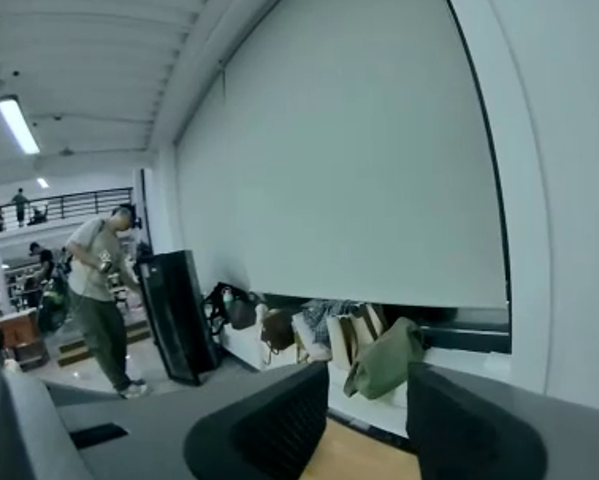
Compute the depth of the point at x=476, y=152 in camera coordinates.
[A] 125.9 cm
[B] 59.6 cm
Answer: [B]
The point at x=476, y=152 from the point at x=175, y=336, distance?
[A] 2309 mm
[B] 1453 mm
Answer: [A]
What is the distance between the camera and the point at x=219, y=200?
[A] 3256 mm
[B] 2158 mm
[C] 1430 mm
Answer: [B]
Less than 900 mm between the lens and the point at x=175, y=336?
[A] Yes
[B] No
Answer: [B]
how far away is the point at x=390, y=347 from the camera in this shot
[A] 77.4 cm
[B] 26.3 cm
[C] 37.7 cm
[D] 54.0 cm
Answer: [A]
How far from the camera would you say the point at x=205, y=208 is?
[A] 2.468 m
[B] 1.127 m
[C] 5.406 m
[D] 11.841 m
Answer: [A]
